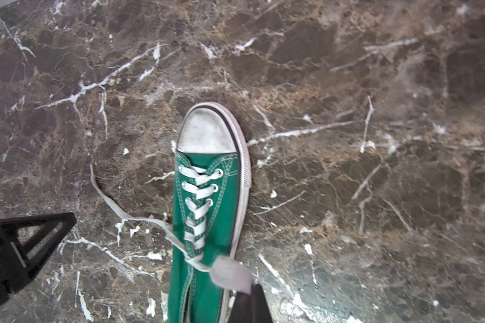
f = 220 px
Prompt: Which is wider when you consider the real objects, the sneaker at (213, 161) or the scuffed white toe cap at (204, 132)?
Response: sneaker

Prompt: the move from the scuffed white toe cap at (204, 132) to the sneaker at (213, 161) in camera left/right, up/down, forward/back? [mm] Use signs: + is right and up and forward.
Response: [+10, -30, -3]

